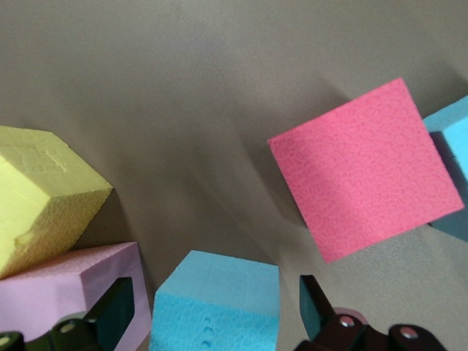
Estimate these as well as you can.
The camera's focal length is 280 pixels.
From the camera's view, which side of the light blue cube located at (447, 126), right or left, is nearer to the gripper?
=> left
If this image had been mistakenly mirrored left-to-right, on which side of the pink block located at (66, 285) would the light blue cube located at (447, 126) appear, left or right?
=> left
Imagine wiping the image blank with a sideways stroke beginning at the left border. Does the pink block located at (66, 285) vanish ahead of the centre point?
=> yes
